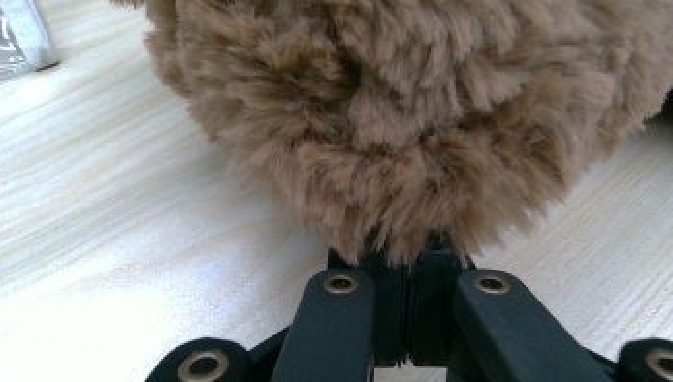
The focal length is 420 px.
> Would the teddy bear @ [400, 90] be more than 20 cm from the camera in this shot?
no
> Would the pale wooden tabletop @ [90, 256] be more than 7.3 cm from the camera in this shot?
yes
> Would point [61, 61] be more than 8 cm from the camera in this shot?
yes
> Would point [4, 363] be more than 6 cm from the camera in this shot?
yes
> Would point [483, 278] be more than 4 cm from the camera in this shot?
yes
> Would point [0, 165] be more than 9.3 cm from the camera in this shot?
yes
